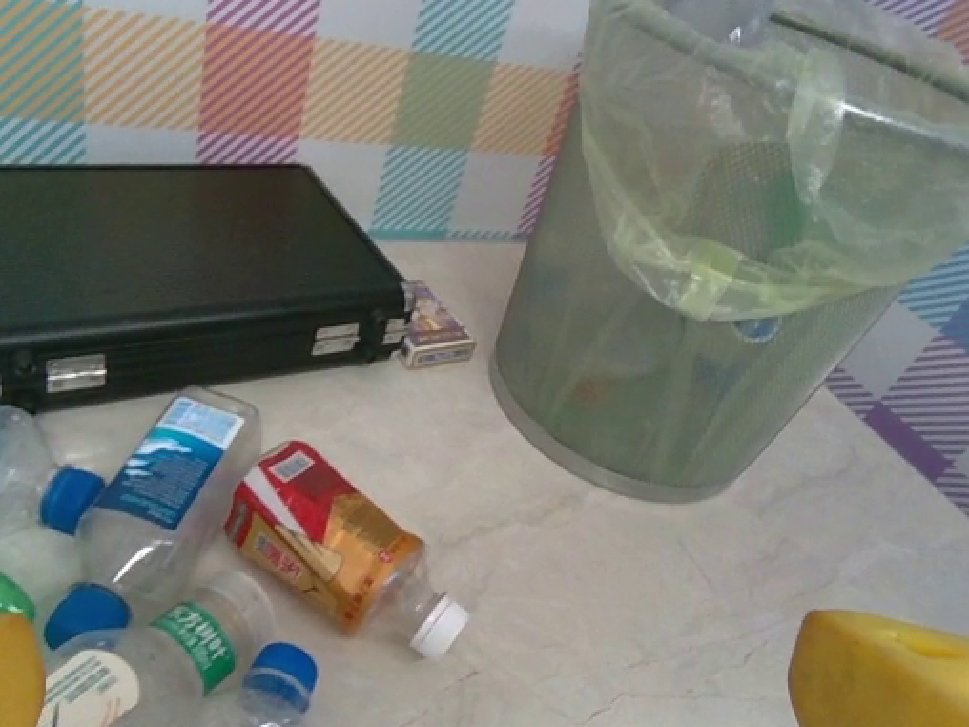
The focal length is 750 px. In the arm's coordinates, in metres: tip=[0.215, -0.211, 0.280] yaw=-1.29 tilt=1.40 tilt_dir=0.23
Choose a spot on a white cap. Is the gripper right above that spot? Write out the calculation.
White cap: at (439, 628)
Where the gripper would land: below the picture
Offset right in the picture ≈ 0.076 m
Offset up in the picture ≈ 0.166 m
Picture right, in the arm's axes = (cos(yaw), sin(yaw)) = (cos(-1.29), sin(-1.29)) = (0.277, -0.961)
Picture up, in the arm's axes = (-sin(yaw), cos(yaw)) = (0.961, 0.277)
Move = offset right × picture right + offset up × picture up = 0.076 × (0.277, -0.961) + 0.166 × (0.961, 0.277) = (0.181, -0.027) m
Target = tip + move = (0.215, -0.211) + (0.181, -0.027) = (0.396, -0.238) m
Distance to move = √(0.181² + (-0.027)²) = 0.183 m
Lined up (within 0.02 m)? 0.183 ≥ 0.02, so no
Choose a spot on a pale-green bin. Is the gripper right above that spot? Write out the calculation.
Pale-green bin: at (727, 237)
Where the gripper would land: below the picture
Offset right in the picture ≈ 0.181 m
Offset up in the picture ≈ 0.296 m
Picture right, in the arm's axes = (cos(yaw), sin(yaw)) = (cos(-1.29), sin(-1.29)) = (0.277, -0.961)
Picture up, in the arm's axes = (-sin(yaw), cos(yaw)) = (0.961, 0.277)
Move = offset right × picture right + offset up × picture up = 0.181 × (0.277, -0.961) + 0.296 × (0.961, 0.277) = (0.335, -0.092) m
Target = tip + move = (0.215, -0.211) + (0.335, -0.092) = (0.550, -0.303) m
Distance to move = √(0.335² + (-0.092)²) = 0.347 m
Lined up (within 0.02 m)? 0.347 ≥ 0.02, so no
